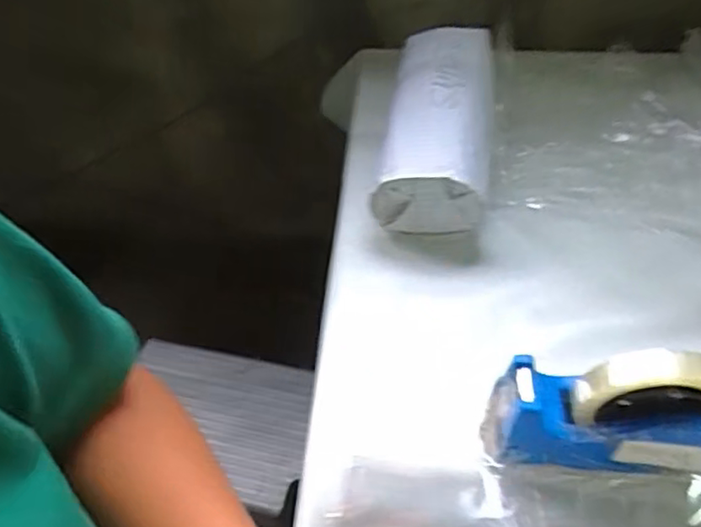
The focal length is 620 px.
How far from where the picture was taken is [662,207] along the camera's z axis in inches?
24.84

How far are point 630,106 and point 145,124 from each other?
2.688ft

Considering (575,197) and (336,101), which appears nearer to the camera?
(575,197)

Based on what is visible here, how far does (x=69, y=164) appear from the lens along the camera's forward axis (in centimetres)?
125.5

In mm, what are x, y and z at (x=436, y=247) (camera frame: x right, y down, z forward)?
(85, -16, 624)

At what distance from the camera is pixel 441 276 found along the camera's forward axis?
614 mm

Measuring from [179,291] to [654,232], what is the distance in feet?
3.658

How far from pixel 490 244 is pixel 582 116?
0.664 ft

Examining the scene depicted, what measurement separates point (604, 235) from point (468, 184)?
0.160m

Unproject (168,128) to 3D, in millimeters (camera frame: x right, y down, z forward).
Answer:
(-333, -246, 1143)

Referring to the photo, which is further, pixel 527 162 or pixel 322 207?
pixel 322 207

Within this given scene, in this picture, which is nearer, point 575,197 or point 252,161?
point 575,197

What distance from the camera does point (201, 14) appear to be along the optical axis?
925mm

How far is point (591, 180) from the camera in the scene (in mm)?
644

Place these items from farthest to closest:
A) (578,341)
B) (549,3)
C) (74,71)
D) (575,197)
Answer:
(74,71)
(549,3)
(575,197)
(578,341)

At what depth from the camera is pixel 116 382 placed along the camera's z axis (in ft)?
1.017

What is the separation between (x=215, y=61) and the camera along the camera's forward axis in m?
0.975

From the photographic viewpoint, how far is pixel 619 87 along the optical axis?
75.8 cm

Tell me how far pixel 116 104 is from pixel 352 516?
0.928 m

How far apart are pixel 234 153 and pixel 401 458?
802 mm

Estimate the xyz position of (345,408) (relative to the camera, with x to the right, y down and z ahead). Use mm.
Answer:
(-4, 123, 524)

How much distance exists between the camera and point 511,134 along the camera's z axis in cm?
64.8

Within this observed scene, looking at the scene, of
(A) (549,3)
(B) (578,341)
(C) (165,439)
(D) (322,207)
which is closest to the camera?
(C) (165,439)
